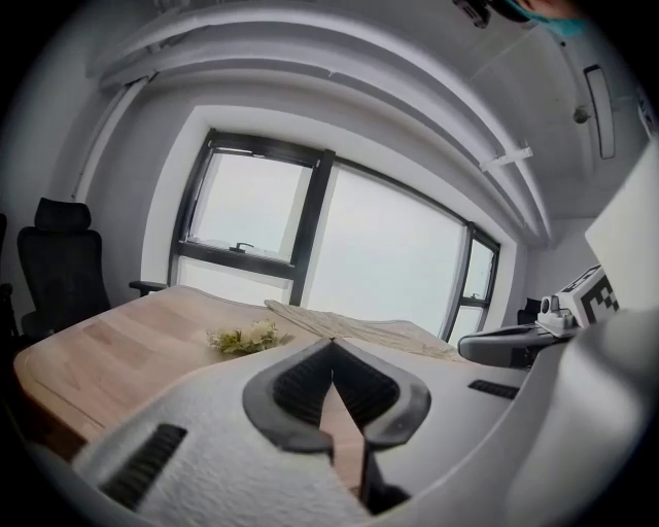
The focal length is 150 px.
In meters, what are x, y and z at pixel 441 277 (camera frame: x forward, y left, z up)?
(1.401, -1.178, -0.161)

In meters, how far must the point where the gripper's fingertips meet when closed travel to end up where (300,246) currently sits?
0.908

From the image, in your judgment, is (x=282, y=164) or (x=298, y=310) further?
(x=282, y=164)

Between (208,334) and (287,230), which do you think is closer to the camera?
(208,334)

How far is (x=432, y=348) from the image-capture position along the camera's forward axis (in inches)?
21.42

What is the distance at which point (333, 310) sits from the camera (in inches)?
45.99

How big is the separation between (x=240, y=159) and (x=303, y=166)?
1.555 feet

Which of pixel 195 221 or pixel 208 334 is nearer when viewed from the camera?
pixel 208 334

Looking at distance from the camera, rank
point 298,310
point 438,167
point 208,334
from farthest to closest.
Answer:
point 438,167 > point 298,310 > point 208,334

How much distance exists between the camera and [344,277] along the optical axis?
116.7cm

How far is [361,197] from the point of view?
115.2 cm

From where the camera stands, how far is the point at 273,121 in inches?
29.12

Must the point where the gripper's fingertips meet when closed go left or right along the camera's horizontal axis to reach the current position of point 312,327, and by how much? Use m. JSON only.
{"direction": "left", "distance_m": 0.069}

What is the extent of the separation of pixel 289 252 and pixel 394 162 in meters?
0.969

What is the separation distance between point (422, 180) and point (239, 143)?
1396 millimetres

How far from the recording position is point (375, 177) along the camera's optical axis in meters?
1.116

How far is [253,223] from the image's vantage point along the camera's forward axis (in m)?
1.001

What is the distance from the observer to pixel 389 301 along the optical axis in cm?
127.3

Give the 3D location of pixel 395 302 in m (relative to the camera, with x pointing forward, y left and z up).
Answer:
(1.290, -0.604, -0.357)

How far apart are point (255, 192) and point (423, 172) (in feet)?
3.937

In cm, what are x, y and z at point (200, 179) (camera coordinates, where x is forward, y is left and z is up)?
(82.3, 88.7, 57.5)

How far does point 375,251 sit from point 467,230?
125.6cm

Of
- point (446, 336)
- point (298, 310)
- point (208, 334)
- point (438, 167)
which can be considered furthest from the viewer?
point (446, 336)

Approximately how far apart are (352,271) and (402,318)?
0.696 metres

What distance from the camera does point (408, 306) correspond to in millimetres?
1326

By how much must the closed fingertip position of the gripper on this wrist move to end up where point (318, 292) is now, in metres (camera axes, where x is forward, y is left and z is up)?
(1.024, 0.076, -0.176)

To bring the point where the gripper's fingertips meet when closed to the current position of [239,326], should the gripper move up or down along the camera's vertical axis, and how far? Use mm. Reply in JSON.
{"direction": "down", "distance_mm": 170}
